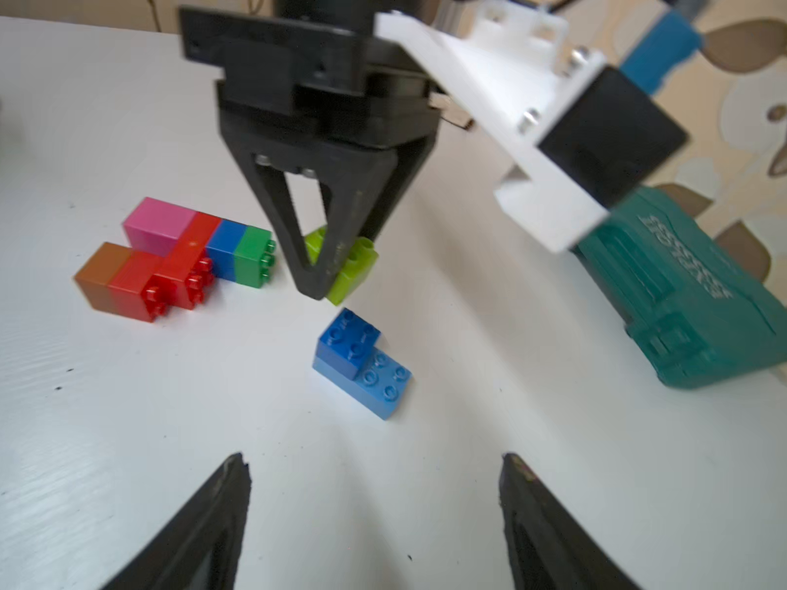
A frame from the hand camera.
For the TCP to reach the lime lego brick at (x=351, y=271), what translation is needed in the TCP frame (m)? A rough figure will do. 0.01 m to the left, 0.02 m up and 0.09 m forward
